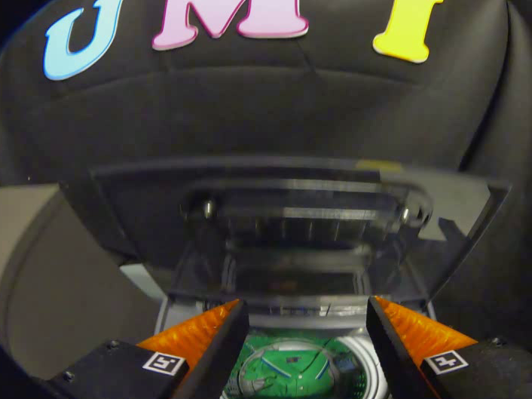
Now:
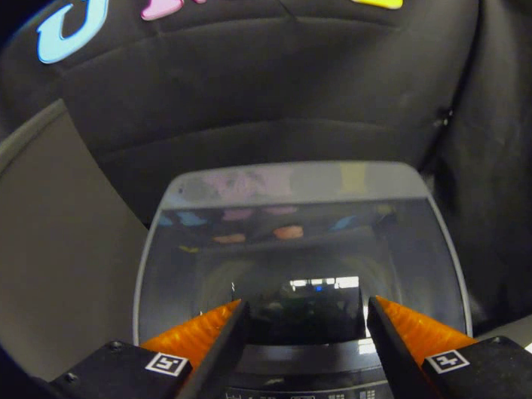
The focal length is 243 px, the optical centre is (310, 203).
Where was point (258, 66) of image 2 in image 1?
[268, 122]
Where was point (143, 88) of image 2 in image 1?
[147, 127]
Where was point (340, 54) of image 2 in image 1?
[355, 116]
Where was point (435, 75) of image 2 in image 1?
[447, 139]
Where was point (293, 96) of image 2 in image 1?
[301, 158]
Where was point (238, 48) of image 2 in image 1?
[250, 99]
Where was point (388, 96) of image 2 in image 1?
[397, 162]
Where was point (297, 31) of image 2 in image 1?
[314, 86]
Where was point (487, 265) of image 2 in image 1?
[473, 325]
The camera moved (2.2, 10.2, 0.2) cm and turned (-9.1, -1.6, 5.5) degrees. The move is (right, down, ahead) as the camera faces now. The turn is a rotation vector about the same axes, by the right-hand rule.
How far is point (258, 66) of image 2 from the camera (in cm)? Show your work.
Same point in image 1: (268, 122)
Lens distortion: too large to triangulate
Depth ≈ 53.0 cm
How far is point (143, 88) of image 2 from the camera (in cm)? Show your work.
Same point in image 1: (147, 127)
Lens distortion: too large to triangulate
Depth ≈ 48.2 cm
